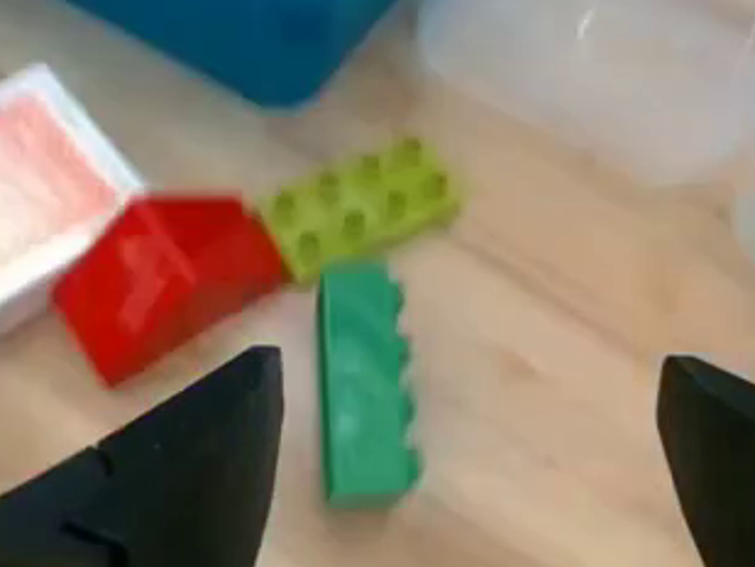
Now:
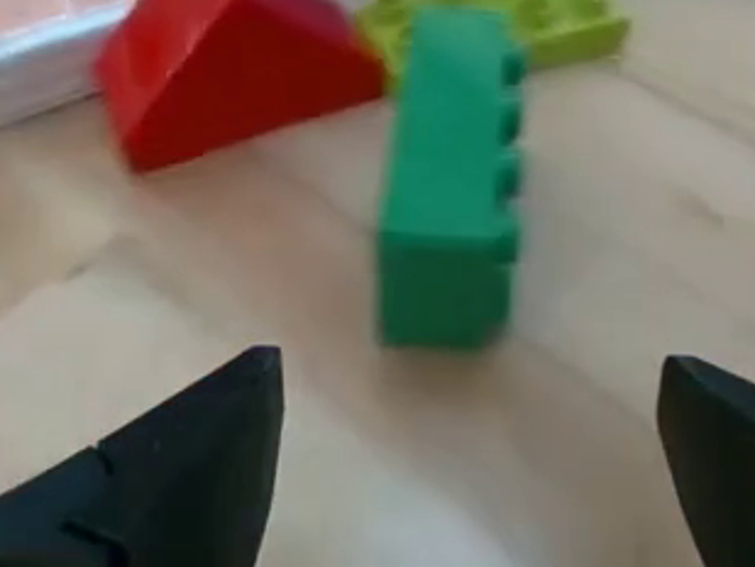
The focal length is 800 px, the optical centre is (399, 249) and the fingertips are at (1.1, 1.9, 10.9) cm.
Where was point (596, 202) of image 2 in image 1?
[451, 368]
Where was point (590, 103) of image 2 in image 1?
[432, 271]
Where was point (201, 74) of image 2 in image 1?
[162, 313]
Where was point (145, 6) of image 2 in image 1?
[103, 254]
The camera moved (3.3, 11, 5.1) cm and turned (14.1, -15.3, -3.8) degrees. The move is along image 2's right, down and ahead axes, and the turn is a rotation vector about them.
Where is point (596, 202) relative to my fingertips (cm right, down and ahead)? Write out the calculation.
In image 1: (451, 368)
Lens distortion: small
Without the rotation = (451, 368) rotated by (-14.1, 15.3, 3.8) degrees = (672, 607)
Disparity in y = 607 - 202 = 405 px
Pixels from centre = 607 - 249 = 358 px
Depth = (focal length × move down - pixels from centre × move ahead) / disparity = (800 × 11 - 358 × 5.1) / 405 = (8800 - 1825.8) / 405 = 6974.2 / 405 = 17.2 cm
Right of the camera = (x - centre x) × depth / focal length = (596 - 399) × 17.2 / 800 = 4.2 cm
Down from the camera = (y - centre y) × depth / focal length = (202 - 249) × 17.2 / 800 = -1.0 cm
Offset = (right, down, depth) - fingertips = (4.2, -1.0, 17.2) - (1.1, 1.9, 10.9) = (3.1, -2.9, 6.3) cm
Between the fingers? no
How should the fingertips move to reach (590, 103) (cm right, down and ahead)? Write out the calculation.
In image 1: (432, 271)
Lens distortion: small
Without the rotation = (432, 271) rotated by (-14.1, 15.3, 3.8) degrees = (652, 491)
Disparity in y = 491 - 103 = 388 px
Pixels from centre = 491 - 249 = 242 px
Depth = (focal length × move down - pixels from centre × move ahead) / disparity = (800 × 11 - 242 × 5.1) / 388 = (8800 - 1234.2) / 388 = 7565.8 / 388 = 19.5 cm
Right of the camera = (x - centre x) × depth / focal length = (590 - 399) × 19.5 / 800 = 4.7 cm
Down from the camera = (y - centre y) × depth / focal length = (103 - 249) × 19.5 / 800 = -3.6 cm
Offset = (right, down, depth) - fingertips = (4.7, -3.6, 19.5) - (1.1, 1.9, 10.9) = (3.6, -5.5, 8.6) cm
Between the fingers? no
